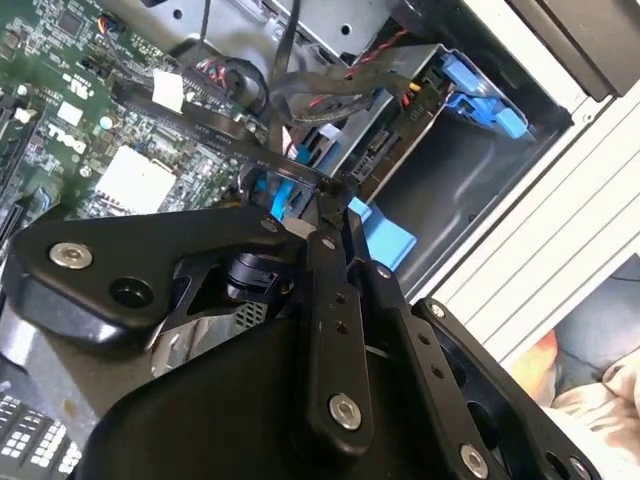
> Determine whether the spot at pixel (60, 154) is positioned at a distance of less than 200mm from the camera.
no
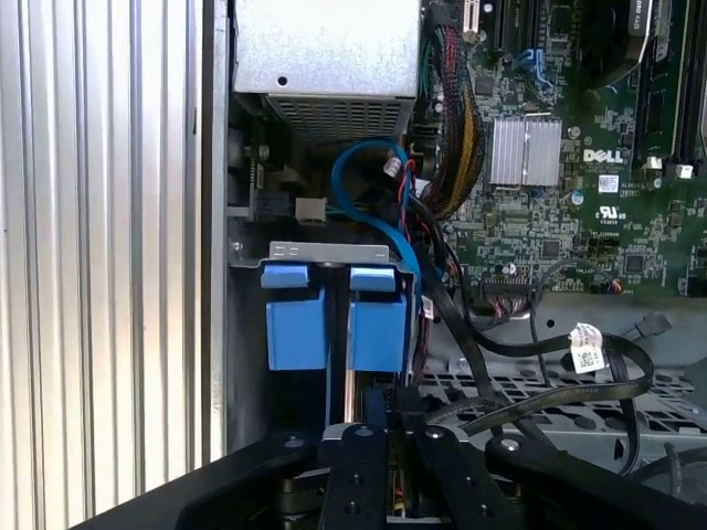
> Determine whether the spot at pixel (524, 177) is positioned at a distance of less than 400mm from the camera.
yes
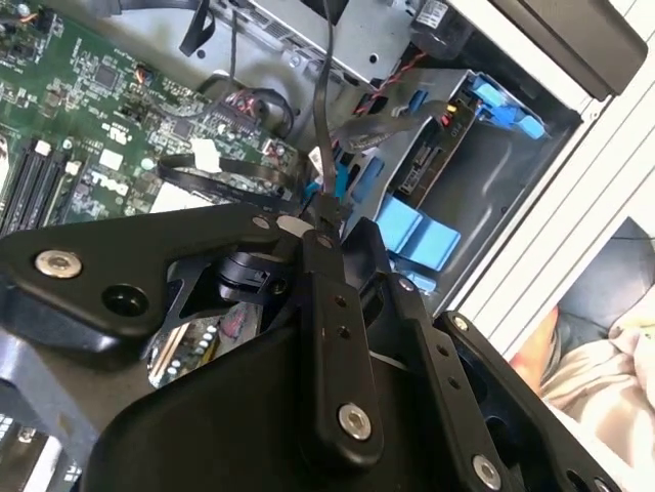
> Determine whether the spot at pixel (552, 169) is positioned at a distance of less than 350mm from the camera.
yes
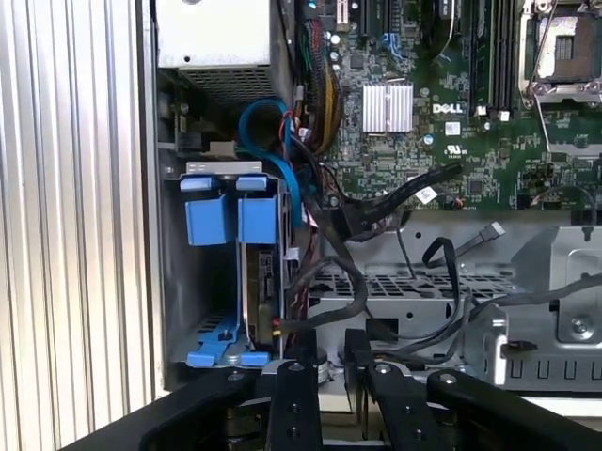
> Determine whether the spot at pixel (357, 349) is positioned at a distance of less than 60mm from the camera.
no
